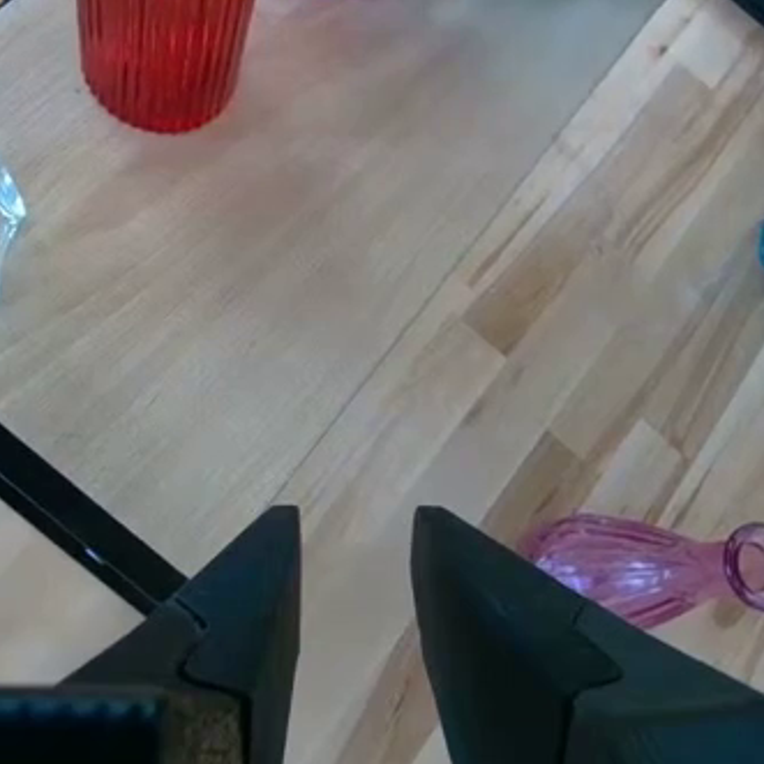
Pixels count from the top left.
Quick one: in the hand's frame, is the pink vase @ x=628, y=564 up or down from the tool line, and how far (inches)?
It's 5.3in down.
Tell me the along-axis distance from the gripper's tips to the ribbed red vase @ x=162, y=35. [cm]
The ribbed red vase @ x=162, y=35 is 17.2cm ahead.
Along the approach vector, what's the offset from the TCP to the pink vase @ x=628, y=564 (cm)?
Looks like 21.2cm.
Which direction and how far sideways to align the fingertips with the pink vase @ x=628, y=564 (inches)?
5.8in to the right or so.
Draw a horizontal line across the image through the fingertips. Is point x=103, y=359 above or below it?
Point x=103, y=359 appears above the fingertips in the image.
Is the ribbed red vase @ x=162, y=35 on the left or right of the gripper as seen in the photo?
I'd say left.
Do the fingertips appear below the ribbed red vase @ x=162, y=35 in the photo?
Yes.
